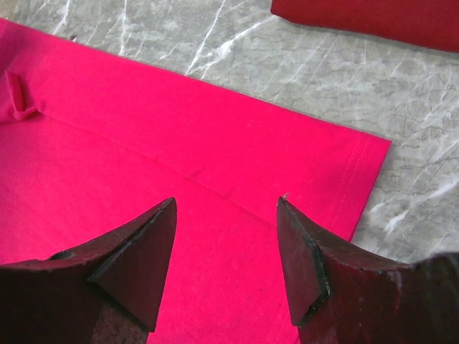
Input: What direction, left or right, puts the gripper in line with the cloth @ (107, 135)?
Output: Left.
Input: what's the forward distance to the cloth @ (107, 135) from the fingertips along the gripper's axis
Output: 162 millimeters.
